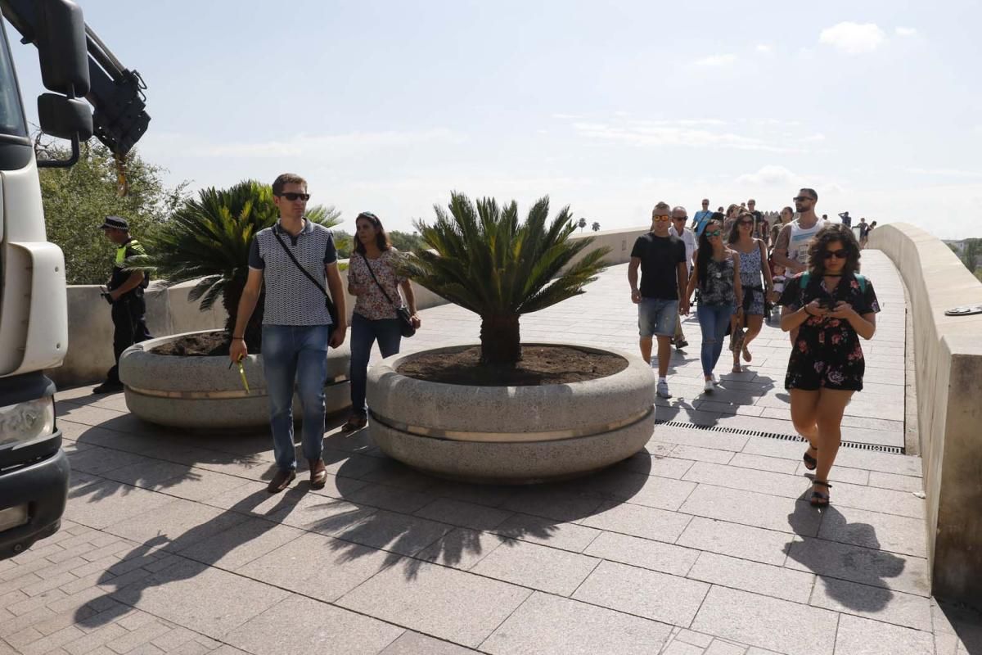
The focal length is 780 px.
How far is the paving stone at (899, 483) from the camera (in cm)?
486.7
